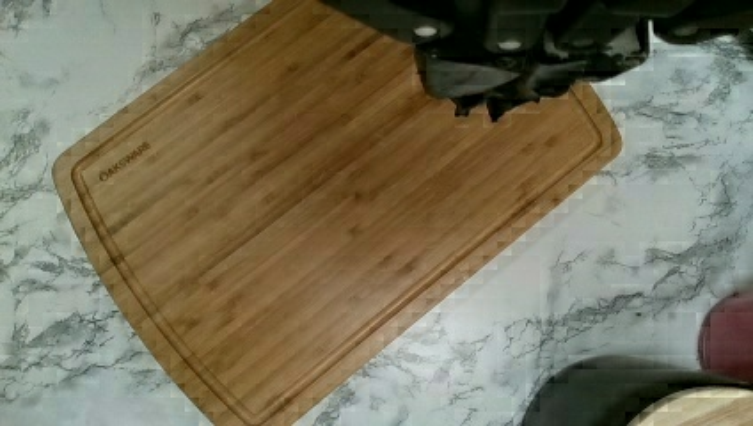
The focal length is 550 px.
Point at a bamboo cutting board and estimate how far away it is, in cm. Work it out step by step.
Position in the image: (329, 205)
Edges: (220, 38), (437, 300)
Apparent size = sqrt((437 - 220)^2 + (300 - 38)^2) = 340 px
Physical size: about 29.4 cm
Depth = focal length * physical size / apparent size = 550 * 29.4 / 340 = 47.6 cm
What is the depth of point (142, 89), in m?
0.492
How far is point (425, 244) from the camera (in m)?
0.446
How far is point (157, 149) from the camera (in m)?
0.464
